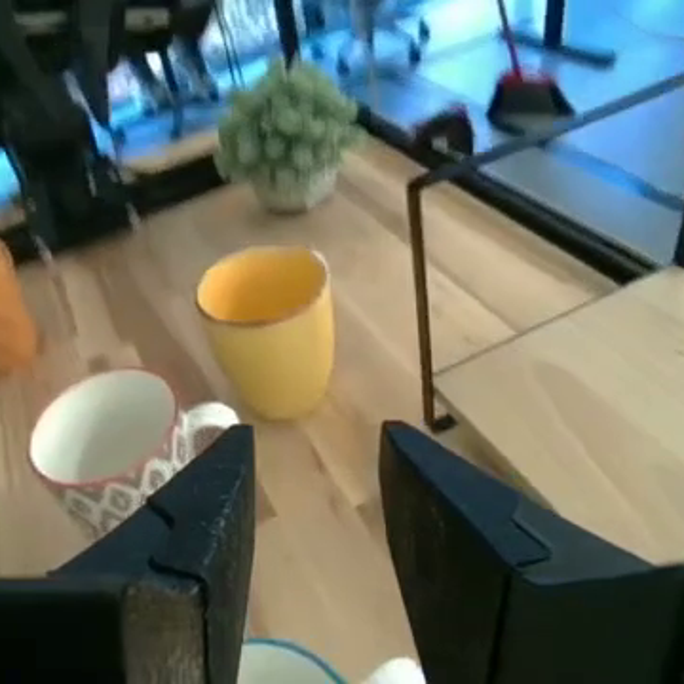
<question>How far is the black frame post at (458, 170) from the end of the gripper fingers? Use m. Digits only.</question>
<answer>0.237</answer>
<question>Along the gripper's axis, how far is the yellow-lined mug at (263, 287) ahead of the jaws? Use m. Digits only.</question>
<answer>0.325</answer>
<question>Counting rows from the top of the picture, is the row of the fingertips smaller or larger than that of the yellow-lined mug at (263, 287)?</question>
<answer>larger</answer>
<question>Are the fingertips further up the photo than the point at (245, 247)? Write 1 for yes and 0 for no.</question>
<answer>0</answer>
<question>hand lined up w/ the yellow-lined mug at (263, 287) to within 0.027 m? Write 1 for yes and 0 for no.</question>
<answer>0</answer>
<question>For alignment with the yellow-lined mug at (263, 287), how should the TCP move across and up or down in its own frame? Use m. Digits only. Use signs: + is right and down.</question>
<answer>[-0.009, 0.061]</answer>
